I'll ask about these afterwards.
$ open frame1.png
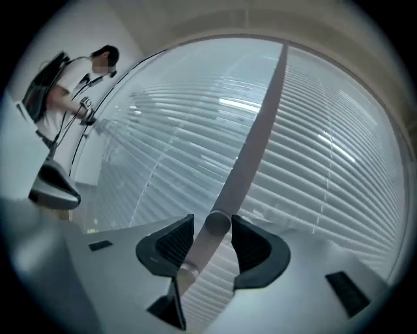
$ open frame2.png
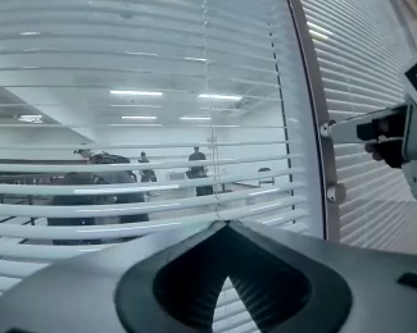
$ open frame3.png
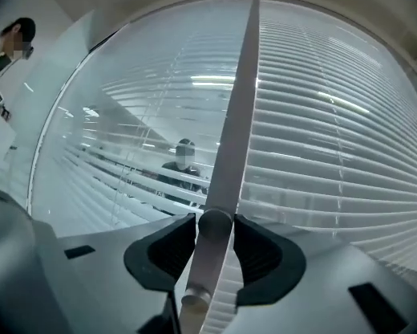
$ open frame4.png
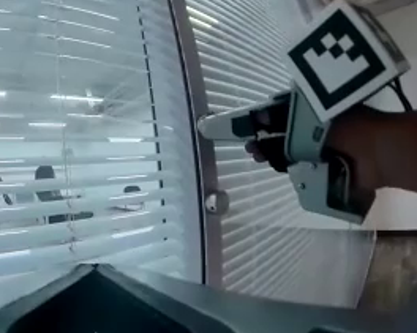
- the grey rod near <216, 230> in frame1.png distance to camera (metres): 0.108
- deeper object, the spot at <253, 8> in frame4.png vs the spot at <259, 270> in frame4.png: spot at <253, 8> in frame4.png
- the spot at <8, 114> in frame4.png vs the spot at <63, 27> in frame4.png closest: spot at <8, 114> in frame4.png
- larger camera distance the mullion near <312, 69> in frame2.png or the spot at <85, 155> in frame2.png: mullion near <312, 69> in frame2.png
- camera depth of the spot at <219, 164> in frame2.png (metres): 0.231
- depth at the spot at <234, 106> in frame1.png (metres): 0.195
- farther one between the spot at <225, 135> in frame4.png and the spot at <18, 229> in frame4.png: spot at <225, 135> in frame4.png
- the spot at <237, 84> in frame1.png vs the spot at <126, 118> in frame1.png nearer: spot at <237, 84> in frame1.png
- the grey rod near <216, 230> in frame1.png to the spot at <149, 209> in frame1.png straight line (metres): 0.149
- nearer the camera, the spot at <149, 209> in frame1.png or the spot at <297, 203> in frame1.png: spot at <297, 203> in frame1.png
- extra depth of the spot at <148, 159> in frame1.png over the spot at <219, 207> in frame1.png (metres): 0.087
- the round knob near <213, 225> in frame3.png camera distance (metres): 0.115
